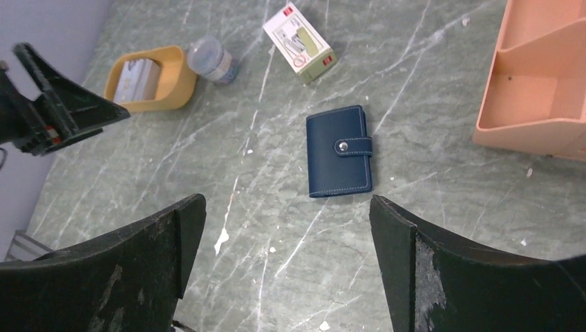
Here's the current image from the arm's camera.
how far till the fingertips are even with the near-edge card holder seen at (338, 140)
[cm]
16.9 cm

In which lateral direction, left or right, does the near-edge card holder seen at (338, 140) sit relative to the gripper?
right

